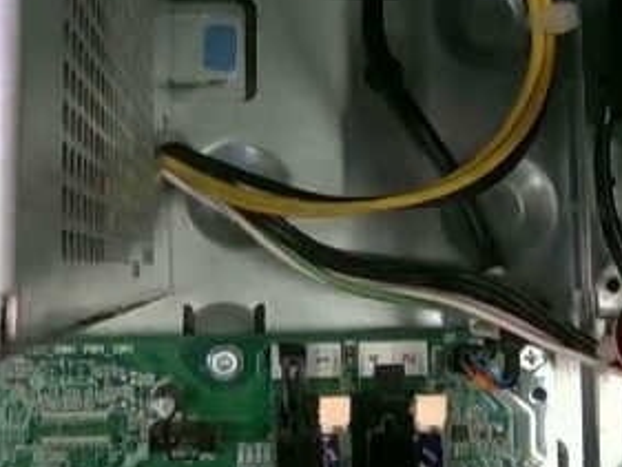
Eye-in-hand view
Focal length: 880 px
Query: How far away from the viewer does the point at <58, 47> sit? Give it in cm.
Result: Roughly 8.1cm
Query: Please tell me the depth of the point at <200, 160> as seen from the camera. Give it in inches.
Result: Roughly 7.6in
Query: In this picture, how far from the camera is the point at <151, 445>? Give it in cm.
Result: Roughly 20.3cm
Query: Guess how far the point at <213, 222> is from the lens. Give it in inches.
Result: Roughly 8.6in
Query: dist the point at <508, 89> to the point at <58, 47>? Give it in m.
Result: Roughly 0.163m
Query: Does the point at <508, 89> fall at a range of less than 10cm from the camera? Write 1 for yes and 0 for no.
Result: 0
